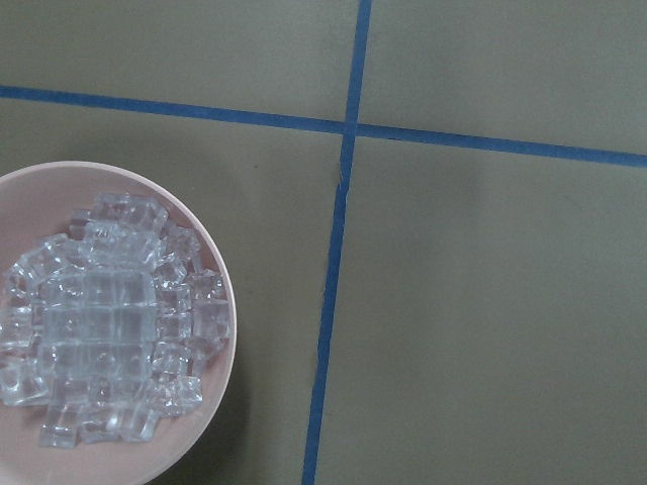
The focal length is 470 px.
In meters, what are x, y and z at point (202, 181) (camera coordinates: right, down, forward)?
(-0.098, -0.048, 0.376)

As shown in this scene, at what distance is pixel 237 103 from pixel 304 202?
9.8cm

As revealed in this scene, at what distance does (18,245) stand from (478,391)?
1.169 ft

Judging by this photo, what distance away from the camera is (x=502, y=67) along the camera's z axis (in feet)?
1.24

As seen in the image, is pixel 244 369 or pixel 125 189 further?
pixel 244 369

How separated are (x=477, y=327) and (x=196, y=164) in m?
0.26

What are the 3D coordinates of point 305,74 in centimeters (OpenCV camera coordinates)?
(-1.6, -13.5, 37.9)

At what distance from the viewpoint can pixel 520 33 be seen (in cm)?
37.8

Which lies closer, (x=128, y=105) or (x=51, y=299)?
(x=51, y=299)

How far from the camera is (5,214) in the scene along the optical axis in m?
0.30

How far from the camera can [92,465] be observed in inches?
12.09

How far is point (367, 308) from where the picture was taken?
1.212 feet

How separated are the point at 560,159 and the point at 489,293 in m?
0.12

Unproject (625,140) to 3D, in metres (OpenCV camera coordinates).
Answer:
(0.240, -0.080, 0.372)

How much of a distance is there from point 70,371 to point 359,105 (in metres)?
0.29

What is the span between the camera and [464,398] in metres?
0.36

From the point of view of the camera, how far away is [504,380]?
365mm

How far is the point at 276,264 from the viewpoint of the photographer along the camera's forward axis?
0.37 meters

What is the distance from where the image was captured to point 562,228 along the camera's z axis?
1.213ft

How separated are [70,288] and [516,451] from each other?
34.8 cm
